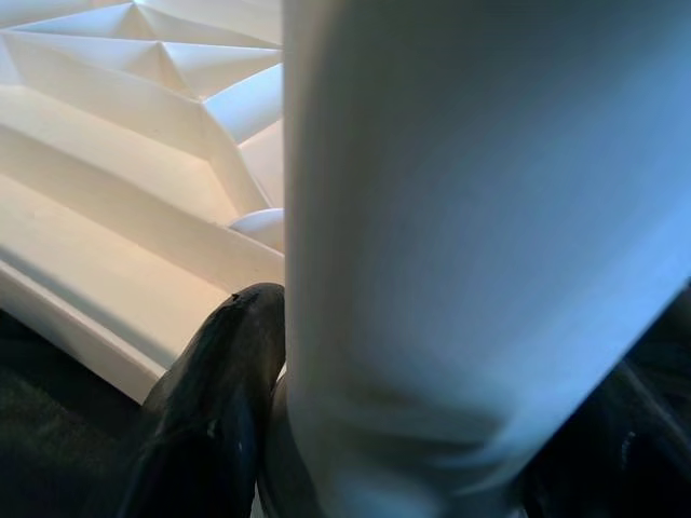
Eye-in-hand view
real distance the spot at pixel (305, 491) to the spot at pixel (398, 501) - 1.4 cm
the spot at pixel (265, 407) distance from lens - 6.8 cm
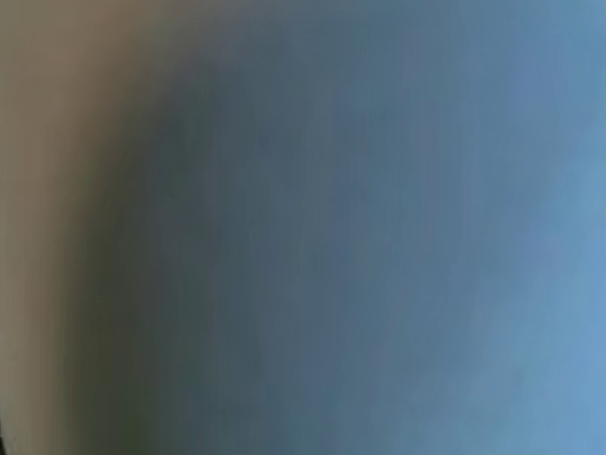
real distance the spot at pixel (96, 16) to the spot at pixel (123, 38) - 0.2 cm
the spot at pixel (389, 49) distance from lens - 4.7 cm
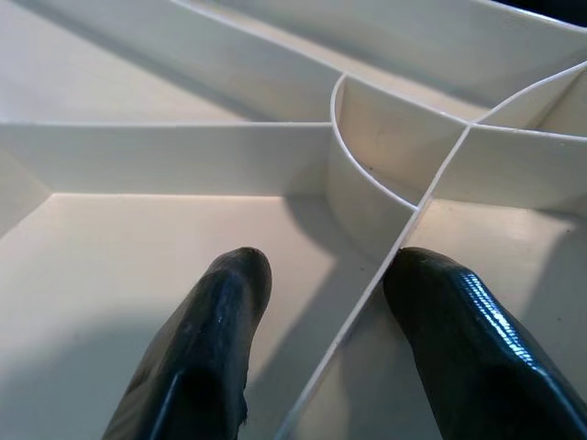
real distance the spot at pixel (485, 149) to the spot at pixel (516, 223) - 2.9 cm
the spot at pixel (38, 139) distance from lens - 12.5 cm
